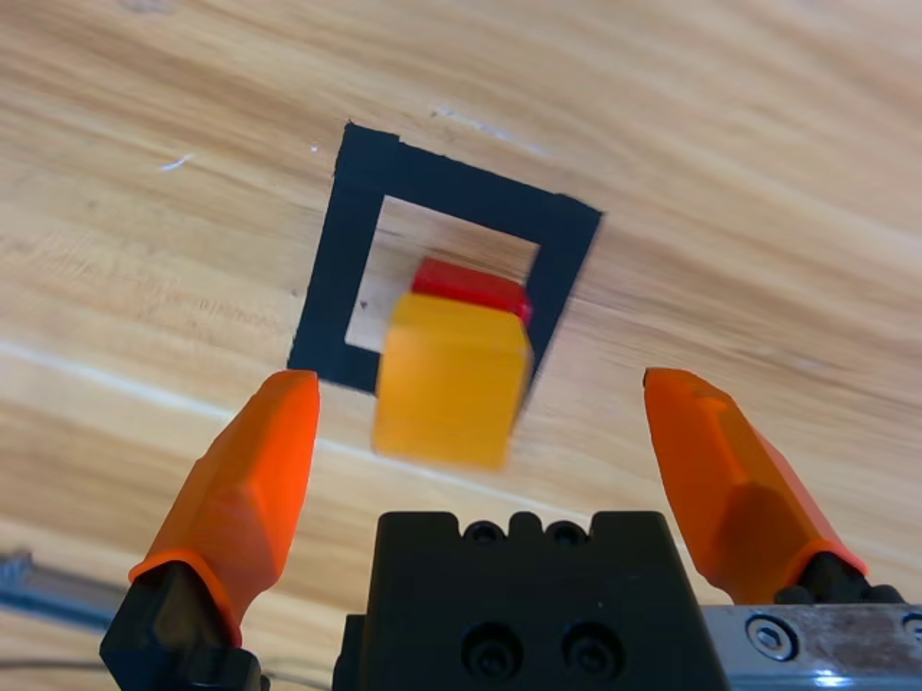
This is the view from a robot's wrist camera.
**Camera-to-red cube @ <471, 282> range (millimetres)? No need to be exact.**
205 mm

**What depth does the camera see the yellow cube @ <450, 377> at (millimetres)? No need to be exact.**
154 mm

**Give your best guess for how wide the yellow cube @ <450, 377> is. Answer in millimetres. No need to be exact.**
39 mm

**Could you tell me how far apart the red cube @ <471, 282> and the yellow cube @ <450, 377> really are (millimetres)? No need to be exact.**
61 mm

